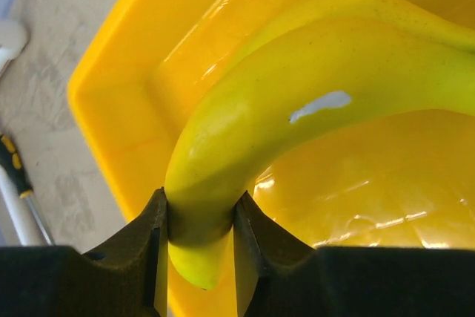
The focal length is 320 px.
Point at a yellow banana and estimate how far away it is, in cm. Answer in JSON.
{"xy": [346, 72], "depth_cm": 8.4}
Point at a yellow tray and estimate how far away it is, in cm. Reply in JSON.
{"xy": [401, 180], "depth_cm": 17.0}
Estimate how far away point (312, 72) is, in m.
0.086
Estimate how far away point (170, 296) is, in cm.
21.7
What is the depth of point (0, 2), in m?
0.423
